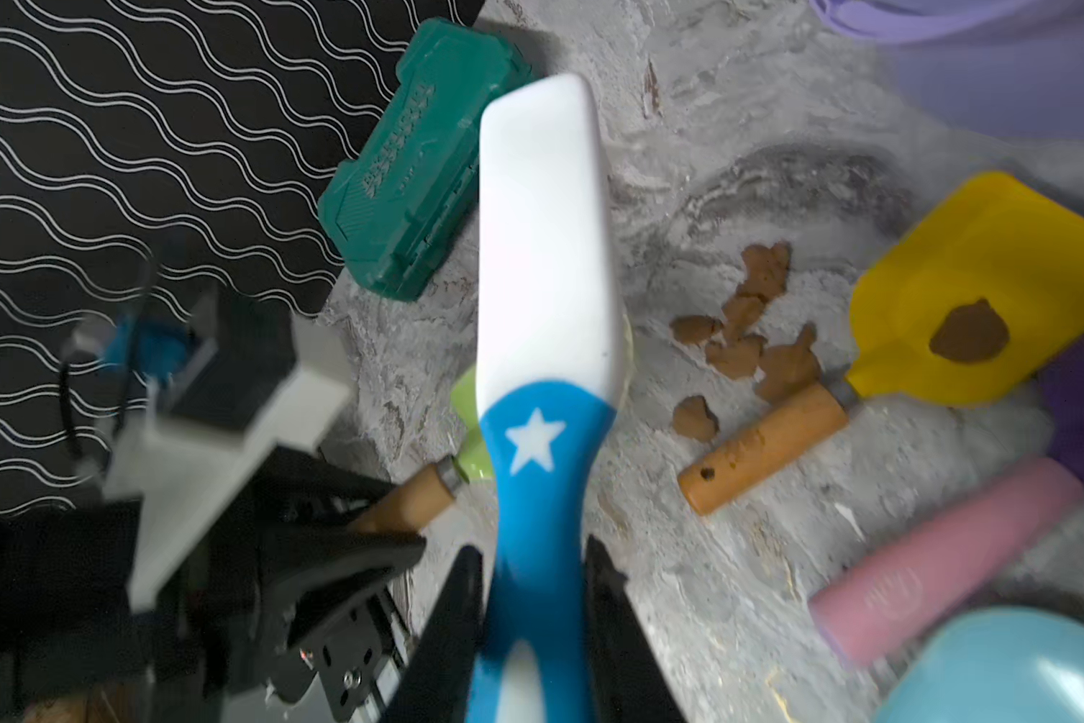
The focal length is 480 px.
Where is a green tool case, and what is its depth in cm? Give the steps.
Location: (422, 177)
Opposite edges: (354, 278), (495, 35)
Span in the image = √((495 − 354)² + (278 − 35)²) = 281 px
Physical span ≈ 23.6 cm
Depth = focal length × physical span ÷ span in the image = 480 × 23.6 ÷ 281 = 40.3 cm
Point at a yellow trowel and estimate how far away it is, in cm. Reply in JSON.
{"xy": [998, 267], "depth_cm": 20.3}
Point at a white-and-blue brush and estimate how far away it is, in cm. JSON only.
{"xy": [544, 252], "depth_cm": 11.2}
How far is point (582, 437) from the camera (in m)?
0.093
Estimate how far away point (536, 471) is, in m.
0.089
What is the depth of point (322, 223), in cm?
51.4
